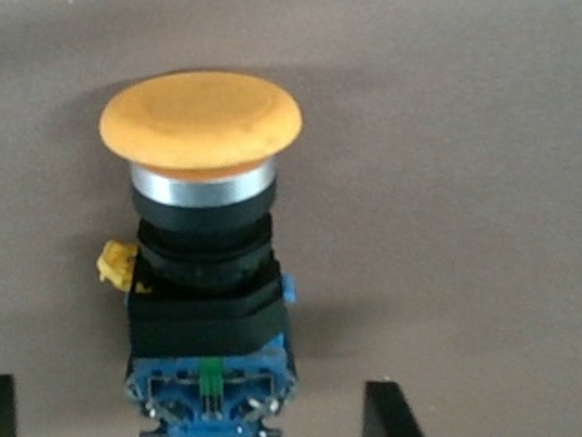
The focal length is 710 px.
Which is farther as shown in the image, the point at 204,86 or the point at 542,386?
the point at 542,386

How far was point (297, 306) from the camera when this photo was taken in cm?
17.9

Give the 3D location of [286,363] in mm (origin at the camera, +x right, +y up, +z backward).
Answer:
(-1, -31, -156)

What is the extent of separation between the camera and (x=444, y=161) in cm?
16.4

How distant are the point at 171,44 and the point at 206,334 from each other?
61 millimetres

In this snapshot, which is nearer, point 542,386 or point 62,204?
point 62,204

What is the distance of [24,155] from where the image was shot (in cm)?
15.4

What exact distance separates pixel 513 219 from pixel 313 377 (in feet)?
0.213

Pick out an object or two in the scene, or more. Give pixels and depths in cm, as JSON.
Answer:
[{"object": "push-button", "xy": [200, 246], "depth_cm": 14.0}]

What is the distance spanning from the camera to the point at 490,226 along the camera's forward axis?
0.173 meters

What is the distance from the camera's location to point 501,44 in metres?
0.153

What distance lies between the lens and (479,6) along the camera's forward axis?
0.148m

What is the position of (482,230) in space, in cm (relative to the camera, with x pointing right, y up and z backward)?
(4.5, -0.3, -17.3)

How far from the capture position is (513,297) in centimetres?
18.3

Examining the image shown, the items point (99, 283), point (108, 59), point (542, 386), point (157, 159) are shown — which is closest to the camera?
point (157, 159)

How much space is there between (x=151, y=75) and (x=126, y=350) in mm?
73

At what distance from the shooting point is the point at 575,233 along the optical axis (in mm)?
176
